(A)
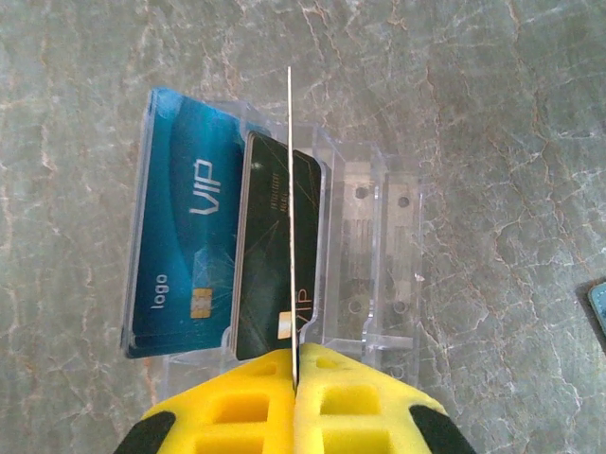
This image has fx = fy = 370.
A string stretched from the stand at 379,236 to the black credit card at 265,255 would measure 97mm.
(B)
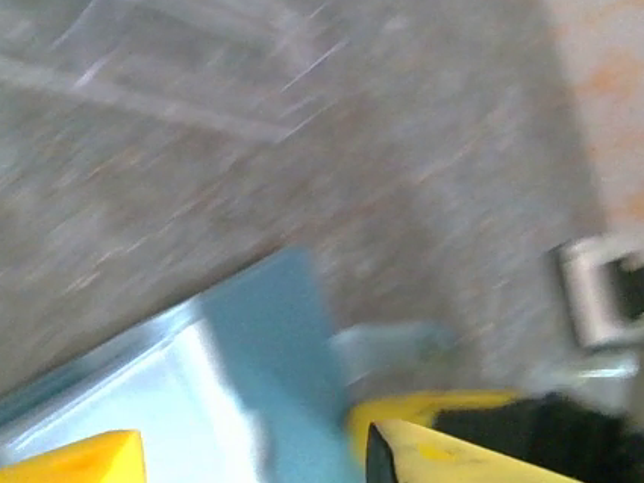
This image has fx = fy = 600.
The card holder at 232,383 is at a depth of 202mm.
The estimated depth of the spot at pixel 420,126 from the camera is 359mm.
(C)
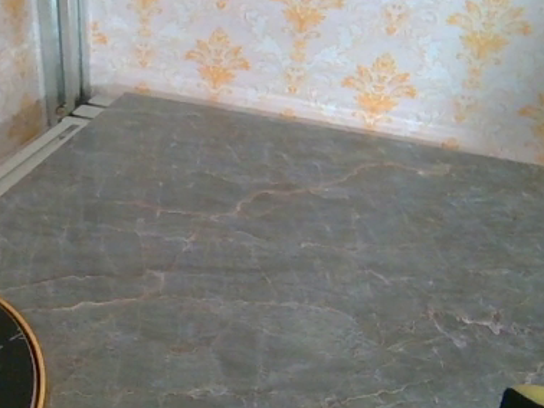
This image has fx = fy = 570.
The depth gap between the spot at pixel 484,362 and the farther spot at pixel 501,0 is 165mm.
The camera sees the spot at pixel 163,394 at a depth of 235mm.
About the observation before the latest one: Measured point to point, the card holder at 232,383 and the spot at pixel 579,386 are 345mm apart.
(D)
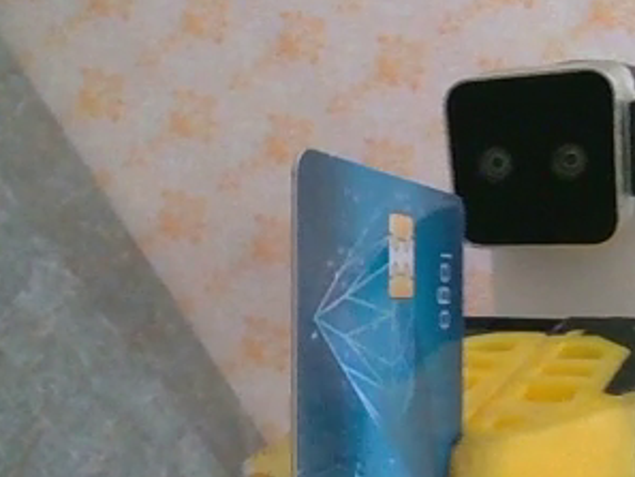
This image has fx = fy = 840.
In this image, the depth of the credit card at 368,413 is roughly 98mm.
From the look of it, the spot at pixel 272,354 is 777mm from the camera.
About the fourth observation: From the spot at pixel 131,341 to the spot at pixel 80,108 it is 307mm.
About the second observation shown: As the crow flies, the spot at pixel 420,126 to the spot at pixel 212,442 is 235mm.
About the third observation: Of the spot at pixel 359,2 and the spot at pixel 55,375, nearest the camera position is the spot at pixel 55,375.
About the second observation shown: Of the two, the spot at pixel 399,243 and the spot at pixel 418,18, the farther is the spot at pixel 418,18.
